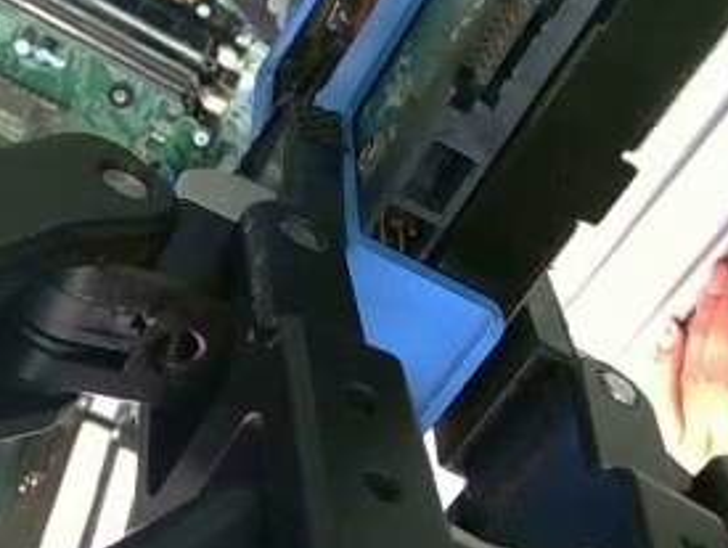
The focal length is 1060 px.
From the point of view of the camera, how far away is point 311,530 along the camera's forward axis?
0.073 m

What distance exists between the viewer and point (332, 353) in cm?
9.3

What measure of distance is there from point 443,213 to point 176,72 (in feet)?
1.076

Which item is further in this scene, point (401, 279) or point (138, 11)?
point (138, 11)

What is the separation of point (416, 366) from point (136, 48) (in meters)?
0.336

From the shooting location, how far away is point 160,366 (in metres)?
0.111

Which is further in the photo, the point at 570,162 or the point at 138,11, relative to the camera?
the point at 138,11

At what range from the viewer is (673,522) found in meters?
0.096

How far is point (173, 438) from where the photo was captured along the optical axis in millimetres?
108

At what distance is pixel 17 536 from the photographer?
1.458ft

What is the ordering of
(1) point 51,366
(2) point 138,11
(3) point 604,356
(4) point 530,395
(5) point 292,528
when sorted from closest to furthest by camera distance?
1. (5) point 292,528
2. (1) point 51,366
3. (4) point 530,395
4. (2) point 138,11
5. (3) point 604,356

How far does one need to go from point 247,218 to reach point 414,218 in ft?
0.080

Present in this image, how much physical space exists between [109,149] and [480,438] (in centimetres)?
5.8

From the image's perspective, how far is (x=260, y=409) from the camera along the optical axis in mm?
90

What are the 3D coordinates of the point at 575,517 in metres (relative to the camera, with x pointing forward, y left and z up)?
(0.107, -0.021, -0.025)

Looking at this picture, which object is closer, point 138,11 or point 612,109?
point 612,109

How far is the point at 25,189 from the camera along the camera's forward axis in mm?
99

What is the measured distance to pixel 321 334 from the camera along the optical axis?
0.311ft

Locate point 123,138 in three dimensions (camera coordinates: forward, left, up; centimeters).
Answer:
(45.8, 10.6, 5.9)

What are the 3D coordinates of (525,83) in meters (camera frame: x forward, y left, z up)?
(0.121, -0.018, 0.022)

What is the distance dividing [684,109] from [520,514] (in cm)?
39.1

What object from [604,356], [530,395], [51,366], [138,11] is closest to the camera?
[51,366]
